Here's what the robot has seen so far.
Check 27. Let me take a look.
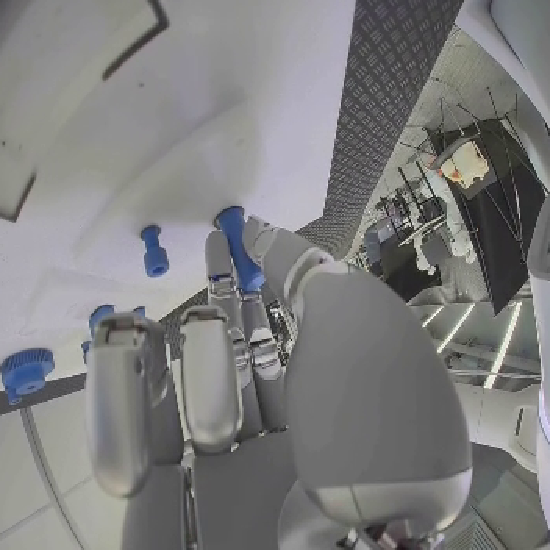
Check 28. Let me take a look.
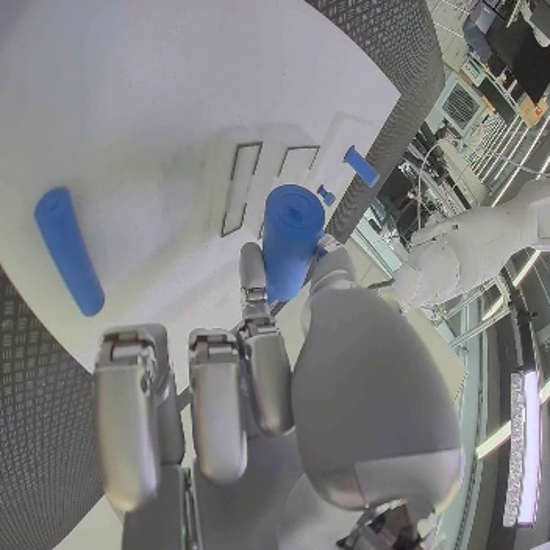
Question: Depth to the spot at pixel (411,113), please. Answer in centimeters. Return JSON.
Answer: {"answer_cm": 31.7}

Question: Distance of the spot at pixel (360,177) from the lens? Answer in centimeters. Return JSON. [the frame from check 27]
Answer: {"answer_cm": 19.9}

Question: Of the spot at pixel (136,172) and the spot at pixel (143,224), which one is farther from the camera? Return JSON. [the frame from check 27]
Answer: {"answer": "spot at pixel (143,224)"}

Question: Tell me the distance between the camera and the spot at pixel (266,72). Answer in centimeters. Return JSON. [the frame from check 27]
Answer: {"answer_cm": 7.3}

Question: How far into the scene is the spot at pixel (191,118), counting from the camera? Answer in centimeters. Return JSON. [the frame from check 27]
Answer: {"answer_cm": 7.3}

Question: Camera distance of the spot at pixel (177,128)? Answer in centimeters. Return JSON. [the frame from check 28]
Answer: {"answer_cm": 8.2}

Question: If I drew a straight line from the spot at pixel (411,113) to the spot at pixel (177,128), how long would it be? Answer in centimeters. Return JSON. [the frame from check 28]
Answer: {"answer_cm": 43.5}

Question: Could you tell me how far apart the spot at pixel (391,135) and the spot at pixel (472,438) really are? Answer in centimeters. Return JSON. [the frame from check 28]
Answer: {"answer_cm": 226.4}

